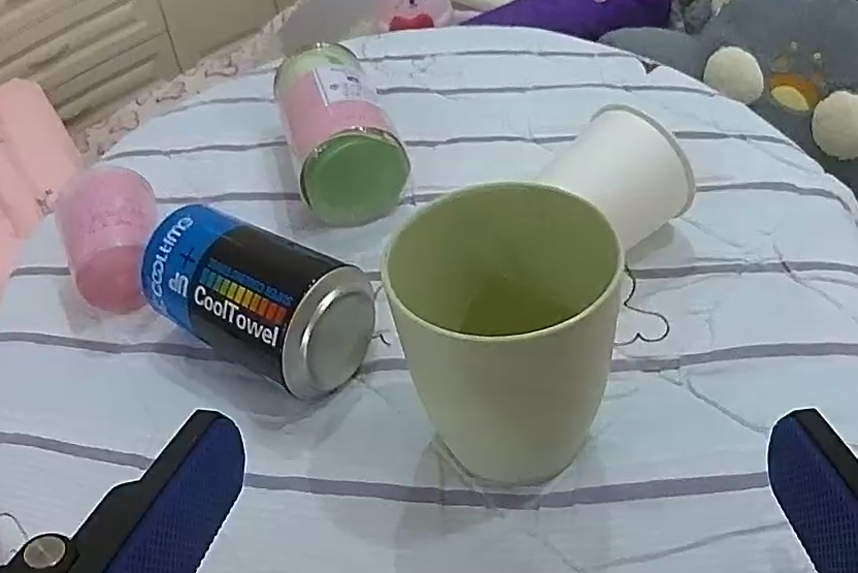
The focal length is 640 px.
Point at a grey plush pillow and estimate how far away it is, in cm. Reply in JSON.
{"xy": [836, 90], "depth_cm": 75.9}
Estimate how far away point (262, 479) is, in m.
0.247
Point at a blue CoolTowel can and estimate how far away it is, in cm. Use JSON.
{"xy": [259, 301], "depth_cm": 25.3}
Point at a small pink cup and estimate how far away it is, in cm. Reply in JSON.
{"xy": [104, 240], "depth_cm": 29.8}
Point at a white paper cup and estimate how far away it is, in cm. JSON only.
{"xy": [625, 172], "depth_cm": 29.3}
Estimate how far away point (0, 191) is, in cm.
78.2
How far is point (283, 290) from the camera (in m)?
0.253
